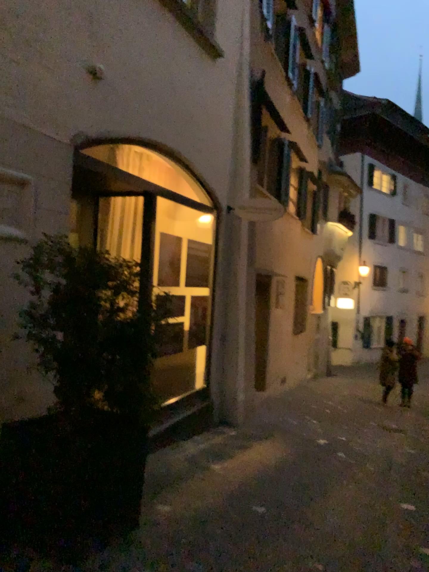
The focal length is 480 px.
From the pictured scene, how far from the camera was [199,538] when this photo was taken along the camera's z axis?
278cm

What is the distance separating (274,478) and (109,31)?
3.77 m

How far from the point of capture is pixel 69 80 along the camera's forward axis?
124 inches

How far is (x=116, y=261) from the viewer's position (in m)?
2.78

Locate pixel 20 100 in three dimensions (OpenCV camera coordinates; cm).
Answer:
(-112, -104, 277)

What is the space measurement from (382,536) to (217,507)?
111 cm

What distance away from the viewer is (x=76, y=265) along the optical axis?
8.09ft

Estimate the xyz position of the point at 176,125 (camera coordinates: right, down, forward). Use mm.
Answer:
(-354, -1476, 4551)

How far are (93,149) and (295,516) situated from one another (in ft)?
9.71

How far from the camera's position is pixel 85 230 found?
14.5 ft

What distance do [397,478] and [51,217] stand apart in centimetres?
393

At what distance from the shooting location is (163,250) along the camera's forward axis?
4.73 meters

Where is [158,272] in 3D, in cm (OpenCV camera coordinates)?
(-54, -7, 468)

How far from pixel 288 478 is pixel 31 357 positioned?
2438mm

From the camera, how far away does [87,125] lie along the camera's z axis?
131 inches

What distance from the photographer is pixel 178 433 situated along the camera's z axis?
16.2 ft

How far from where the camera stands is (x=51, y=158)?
9.92 feet
